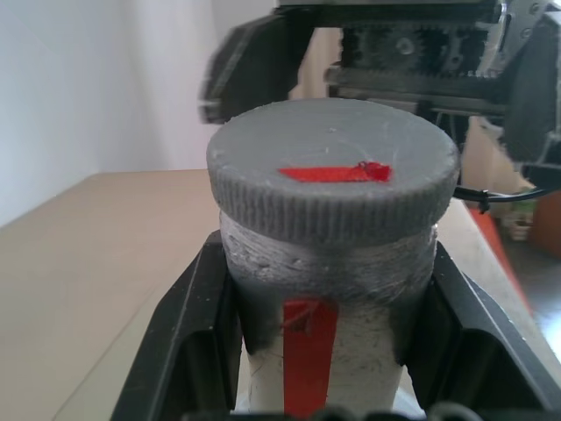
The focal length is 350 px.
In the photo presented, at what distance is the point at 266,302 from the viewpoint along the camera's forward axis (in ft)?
0.215

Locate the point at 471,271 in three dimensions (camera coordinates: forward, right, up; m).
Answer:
(0.370, 0.207, -0.065)

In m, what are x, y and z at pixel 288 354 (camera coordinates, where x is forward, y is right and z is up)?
(0.068, 0.002, -0.028)

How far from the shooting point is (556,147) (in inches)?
2.75

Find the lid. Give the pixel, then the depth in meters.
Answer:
(334,181), 0.055 meters

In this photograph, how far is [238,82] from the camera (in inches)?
3.66

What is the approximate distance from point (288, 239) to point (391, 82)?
88 mm

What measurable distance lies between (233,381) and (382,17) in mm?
113

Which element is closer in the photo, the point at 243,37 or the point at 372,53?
the point at 243,37

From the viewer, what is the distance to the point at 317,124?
0.236 ft

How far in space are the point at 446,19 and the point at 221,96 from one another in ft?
0.243

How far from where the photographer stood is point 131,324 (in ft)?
1.156

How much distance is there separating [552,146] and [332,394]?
0.230 feet

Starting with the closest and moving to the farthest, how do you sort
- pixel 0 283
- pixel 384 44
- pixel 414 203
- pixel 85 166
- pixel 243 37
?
pixel 414 203 < pixel 243 37 < pixel 384 44 < pixel 0 283 < pixel 85 166

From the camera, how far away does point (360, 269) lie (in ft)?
0.191

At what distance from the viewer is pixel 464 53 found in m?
0.107

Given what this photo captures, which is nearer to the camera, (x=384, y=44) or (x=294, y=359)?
(x=294, y=359)

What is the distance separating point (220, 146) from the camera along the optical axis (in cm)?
6.5
